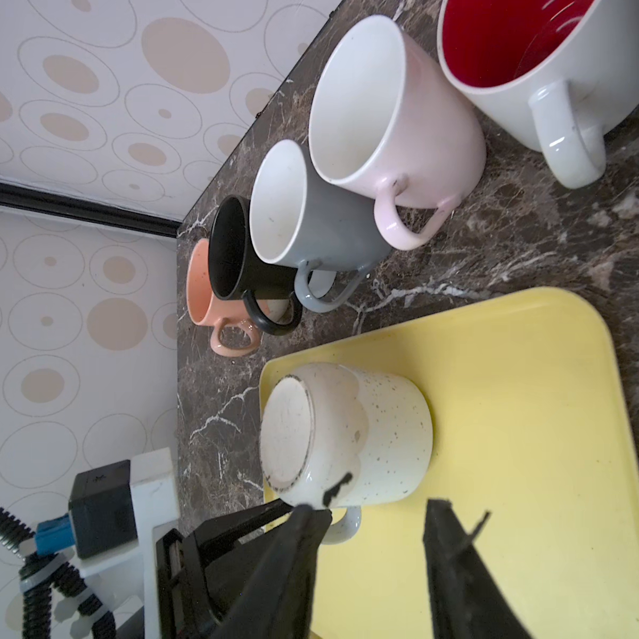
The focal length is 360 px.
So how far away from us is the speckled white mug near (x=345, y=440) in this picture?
The speckled white mug near (x=345, y=440) is at a depth of 204mm.
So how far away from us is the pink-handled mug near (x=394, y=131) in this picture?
The pink-handled mug near (x=394, y=131) is at a depth of 176mm.
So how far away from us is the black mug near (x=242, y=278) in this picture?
The black mug near (x=242, y=278) is at a depth of 297mm.
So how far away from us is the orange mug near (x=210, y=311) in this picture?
The orange mug near (x=210, y=311) is at a depth of 370mm.
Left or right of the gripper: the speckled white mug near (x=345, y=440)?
From the hand's current position, the speckled white mug near (x=345, y=440) is to the left.
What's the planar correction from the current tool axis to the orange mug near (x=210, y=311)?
To center the orange mug near (x=210, y=311) on the tool axis, the gripper moves 163mm left and 75mm down.
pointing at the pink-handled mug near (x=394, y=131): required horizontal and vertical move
The sideways and vertical offset from the gripper's axis to the pink-handled mug near (x=394, y=131) is 14mm right and 84mm up.
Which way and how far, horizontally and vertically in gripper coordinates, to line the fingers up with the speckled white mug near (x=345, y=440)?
To center the speckled white mug near (x=345, y=440) on the tool axis, the gripper moves 13mm left and 64mm down.
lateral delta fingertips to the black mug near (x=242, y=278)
Relative to the jaws, the side-to-side position of the black mug near (x=242, y=278) is 104mm left.
